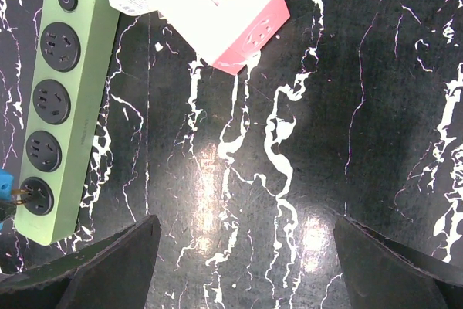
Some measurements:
**tool tip to the green power strip, distance please
Give it in centimeters. Don't use digits.**
twenty centimetres

**How much lateral travel brings the tool tip in line with the pink adapter? Give it in centimeters. Don't use digits.**
left one centimetre

**Along the approach direction, how far is the pink adapter past the fingertips? Give it in centimeters. Don't use digits.**
ten centimetres

